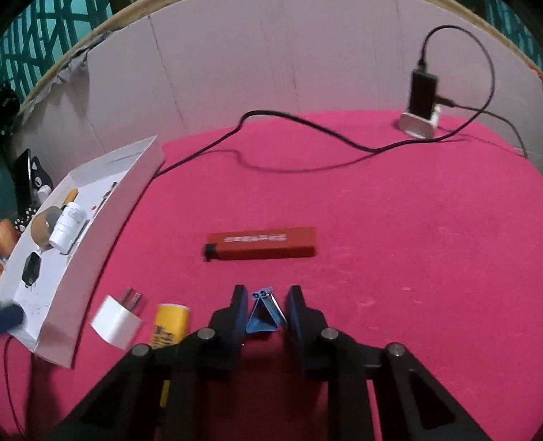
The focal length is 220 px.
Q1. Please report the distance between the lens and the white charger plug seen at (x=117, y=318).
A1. About 10.5 centimeters from the camera.

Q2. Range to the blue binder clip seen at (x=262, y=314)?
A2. 11.5 centimeters, roughly.

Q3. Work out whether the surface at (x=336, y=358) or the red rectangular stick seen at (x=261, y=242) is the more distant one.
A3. The red rectangular stick seen at (x=261, y=242) is farther.

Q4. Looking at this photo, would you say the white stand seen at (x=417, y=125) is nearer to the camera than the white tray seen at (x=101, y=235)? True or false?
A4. false

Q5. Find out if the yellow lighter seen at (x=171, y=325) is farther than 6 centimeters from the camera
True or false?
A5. true

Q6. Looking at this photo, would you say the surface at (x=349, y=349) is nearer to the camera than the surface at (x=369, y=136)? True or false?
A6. true

